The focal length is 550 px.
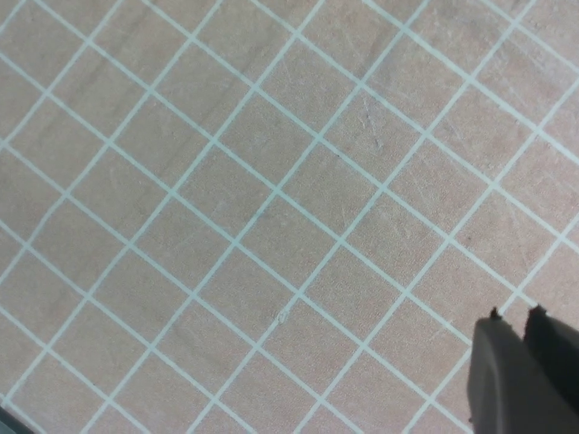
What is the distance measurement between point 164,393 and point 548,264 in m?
0.238

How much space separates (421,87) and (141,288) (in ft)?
0.677

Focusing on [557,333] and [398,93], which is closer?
[557,333]

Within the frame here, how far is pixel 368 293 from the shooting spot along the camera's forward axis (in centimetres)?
32.1

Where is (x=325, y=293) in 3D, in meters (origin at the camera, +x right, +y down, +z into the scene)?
(0.022, 0.046, 0.323)

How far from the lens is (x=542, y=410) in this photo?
0.082 m

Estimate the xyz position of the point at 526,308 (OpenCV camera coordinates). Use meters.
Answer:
(0.137, 0.053, 0.314)

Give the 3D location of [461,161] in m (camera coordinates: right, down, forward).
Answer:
(0.101, -0.032, 0.322)

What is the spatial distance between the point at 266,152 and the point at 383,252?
3.63 inches

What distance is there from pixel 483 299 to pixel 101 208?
234 millimetres

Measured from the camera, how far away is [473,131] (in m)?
0.322

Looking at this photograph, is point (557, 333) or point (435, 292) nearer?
point (557, 333)

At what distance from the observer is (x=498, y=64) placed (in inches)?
12.73

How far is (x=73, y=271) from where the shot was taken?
0.335 meters

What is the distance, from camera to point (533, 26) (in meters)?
0.323

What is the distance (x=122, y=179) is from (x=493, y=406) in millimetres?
290

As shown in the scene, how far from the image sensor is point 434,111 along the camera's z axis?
324 millimetres

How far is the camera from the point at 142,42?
339mm

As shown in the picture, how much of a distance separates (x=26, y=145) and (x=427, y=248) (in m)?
0.251

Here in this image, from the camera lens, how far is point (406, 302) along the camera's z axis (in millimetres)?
319
